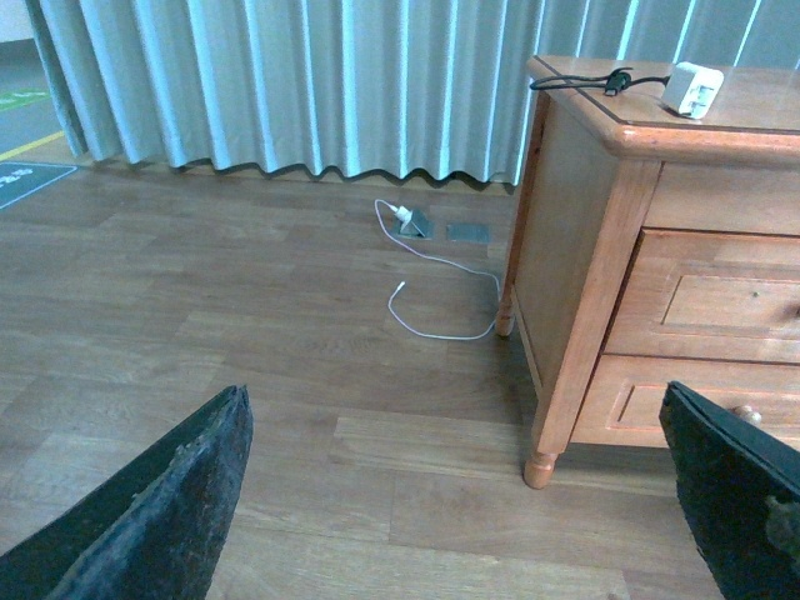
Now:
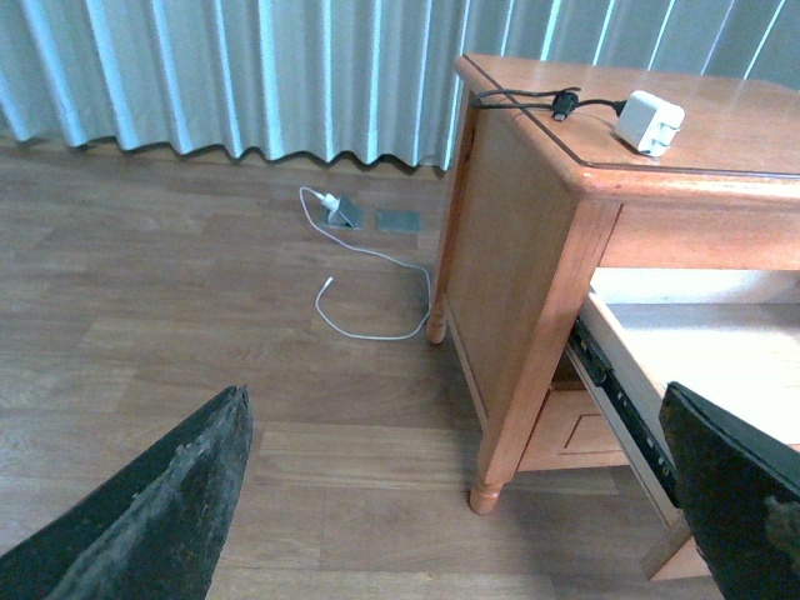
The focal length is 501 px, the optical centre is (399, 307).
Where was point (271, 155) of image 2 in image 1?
[349, 173]
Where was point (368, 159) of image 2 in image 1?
[439, 176]
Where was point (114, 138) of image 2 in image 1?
[209, 159]
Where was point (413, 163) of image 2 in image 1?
[483, 179]
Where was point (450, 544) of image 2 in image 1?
[517, 531]
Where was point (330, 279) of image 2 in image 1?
[402, 283]
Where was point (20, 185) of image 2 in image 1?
[130, 200]
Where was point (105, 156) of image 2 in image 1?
[201, 176]
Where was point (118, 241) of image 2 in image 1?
[210, 247]
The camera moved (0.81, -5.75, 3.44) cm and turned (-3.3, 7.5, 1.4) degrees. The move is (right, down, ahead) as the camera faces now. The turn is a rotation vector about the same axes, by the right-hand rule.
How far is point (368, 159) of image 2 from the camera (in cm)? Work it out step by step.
In image 1: (439, 176)
Lens distortion: small
Without the rotation = (439, 176) rotated by (3.3, -7.5, -1.4) degrees = (370, 145)
Parallax in y = 145 - 159 = -14 px
Pixels from centre = 145 - 307 = -162 px
Depth = (focal length * move down - pixels from centre * move ahead) / parallax = (501 * (-5.75) - (-162) * 3.44) / (-14) = (-2880.75 - (-557.28)) / (-14) = -2323.47 / (-14) = 166.0 cm
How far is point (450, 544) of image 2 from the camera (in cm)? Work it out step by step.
In image 1: (517, 531)
Lens distortion: small
Without the rotation = (517, 531) rotated by (3.3, -7.5, -1.4) degrees = (452, 491)
Parallax in y = 491 - 544 = -53 px
Pixels from centre = 491 - 307 = 184 px
Depth = (focal length * move down - pixels from centre * move ahead) / parallax = (501 * (-5.75) - 184 * 3.44) / (-53) = (-2880.75 - 632.96) / (-53) = -3513.71 / (-53) = 66.3 cm
